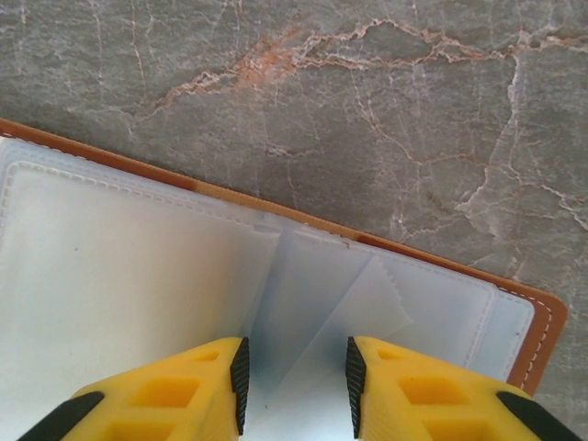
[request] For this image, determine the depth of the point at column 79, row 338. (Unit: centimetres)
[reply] 9.1
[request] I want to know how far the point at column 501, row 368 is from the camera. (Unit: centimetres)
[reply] 9.5
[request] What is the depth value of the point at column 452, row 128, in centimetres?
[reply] 9.0
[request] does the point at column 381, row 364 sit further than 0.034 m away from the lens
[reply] Yes
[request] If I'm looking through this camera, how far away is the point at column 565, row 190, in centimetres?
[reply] 9.1
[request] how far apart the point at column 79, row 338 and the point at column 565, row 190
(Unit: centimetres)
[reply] 13.0
